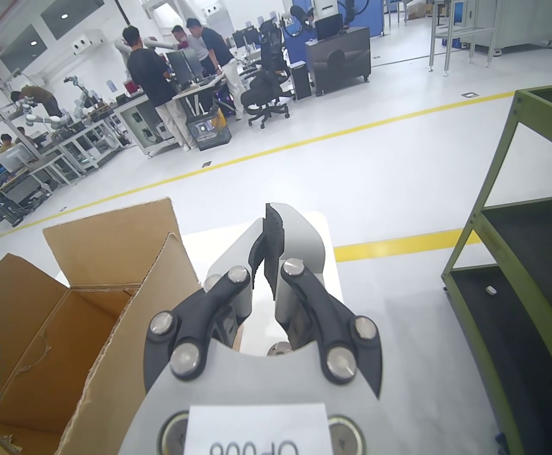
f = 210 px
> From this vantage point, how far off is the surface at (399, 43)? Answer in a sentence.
It's about 3.76 m away.
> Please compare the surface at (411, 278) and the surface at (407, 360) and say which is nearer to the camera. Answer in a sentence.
The surface at (407, 360) sits closer.
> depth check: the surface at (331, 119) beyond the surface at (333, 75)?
no
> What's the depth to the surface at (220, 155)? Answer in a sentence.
I'd say 2.69 m.
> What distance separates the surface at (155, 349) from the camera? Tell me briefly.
Around 0.06 m.
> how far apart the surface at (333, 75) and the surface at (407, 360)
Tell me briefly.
~3.26 m
